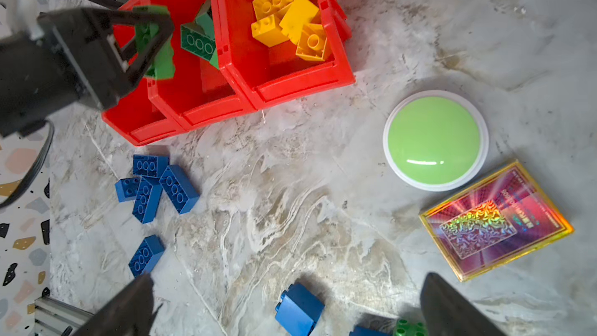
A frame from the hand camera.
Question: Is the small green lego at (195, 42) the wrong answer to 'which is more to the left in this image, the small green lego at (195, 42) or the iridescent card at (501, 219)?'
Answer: no

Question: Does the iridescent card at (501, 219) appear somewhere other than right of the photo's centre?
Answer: no

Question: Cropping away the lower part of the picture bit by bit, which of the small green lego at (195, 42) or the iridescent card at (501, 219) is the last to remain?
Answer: the small green lego

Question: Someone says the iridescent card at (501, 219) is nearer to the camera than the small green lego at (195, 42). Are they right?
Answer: yes

